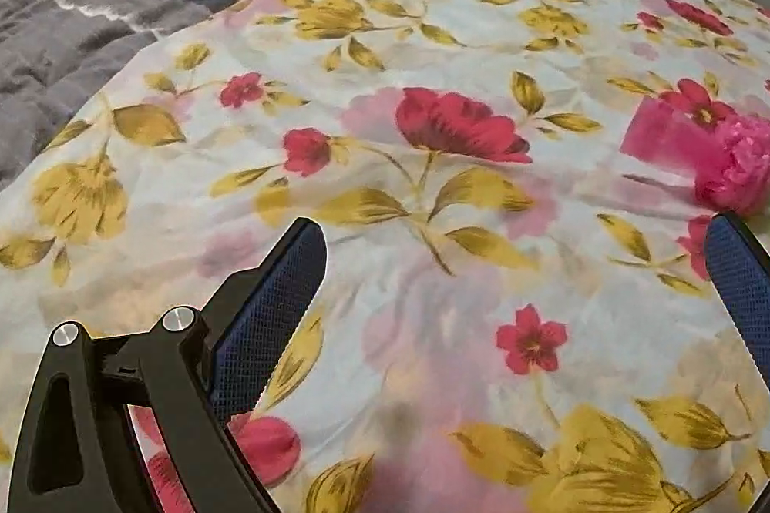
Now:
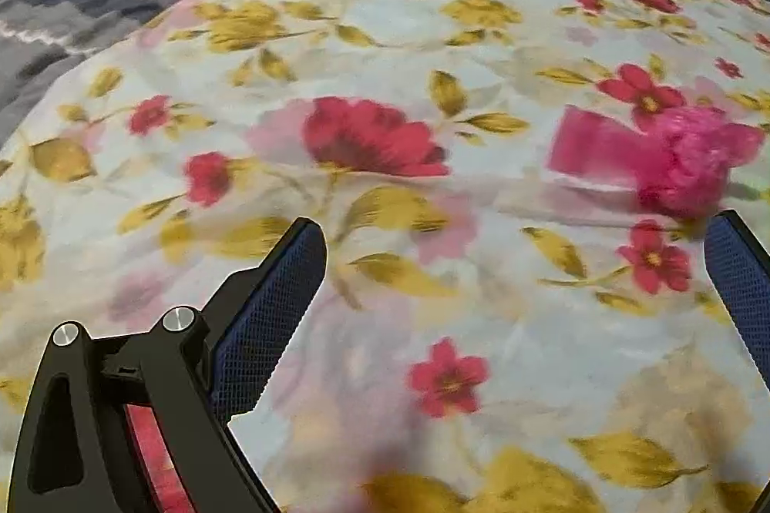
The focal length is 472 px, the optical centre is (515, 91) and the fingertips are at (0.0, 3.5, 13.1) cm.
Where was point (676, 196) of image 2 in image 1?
[729, 193]
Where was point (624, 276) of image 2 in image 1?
[683, 262]
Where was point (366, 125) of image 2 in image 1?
[455, 115]
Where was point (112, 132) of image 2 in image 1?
[201, 102]
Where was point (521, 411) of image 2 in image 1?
[594, 372]
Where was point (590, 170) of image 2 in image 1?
[655, 168]
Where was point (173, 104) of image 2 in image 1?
[266, 81]
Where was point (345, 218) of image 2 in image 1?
[439, 195]
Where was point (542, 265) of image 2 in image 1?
[613, 247]
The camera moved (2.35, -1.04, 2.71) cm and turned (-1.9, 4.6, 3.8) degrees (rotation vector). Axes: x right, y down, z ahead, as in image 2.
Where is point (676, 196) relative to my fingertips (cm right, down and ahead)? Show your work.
Same point in image 1: (729, 193)
Lens distortion: too large to triangulate
Depth ≈ 21.9 cm
Right of the camera ≈ 7.9 cm
Down from the camera ≈ 5.2 cm
From the fingertips = (right, down, depth) − fingertips = (7.9, 5.2, 21.9) − (0.0, 3.5, 13.1) = (7.9, 1.7, 8.8) cm
Between the fingers? no
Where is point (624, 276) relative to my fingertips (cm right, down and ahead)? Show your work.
Same point in image 1: (683, 262)
Lens distortion: large, but it mostly cancels out here
Without the rotation = (683, 262) rotated by (1.9, -4.6, -3.8) degrees = (650, 231)
Shift in y = 231 − 276 = -45 px
Pixels from centre = 231 − 91 = 140 px
Depth = (focal length × move down − pixels from centre × move ahead) / shift = (472 × (-1.04) − 140 × 2.71) / (-45) = (-490.88 − 379.4) / (-45) = -870.28 / (-45) = 19.3 cm
Right of the camera ≈ 4.8 cm
Down from the camera ≈ 8.2 cm
From the fingertips = (right, down, depth) − fingertips = (4.8, 8.2, 19.3) − (0.0, 3.5, 13.1) = (4.8, 4.7, 6.2) cm
Between the fingers? no
